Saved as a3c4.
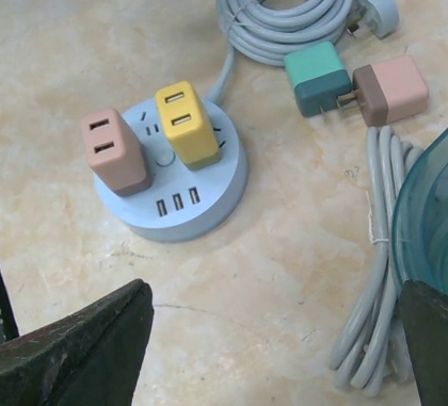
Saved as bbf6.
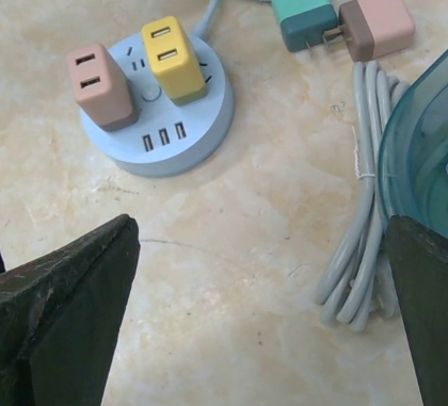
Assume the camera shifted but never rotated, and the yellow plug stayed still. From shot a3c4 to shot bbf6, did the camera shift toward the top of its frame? no
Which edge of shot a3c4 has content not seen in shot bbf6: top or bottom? top
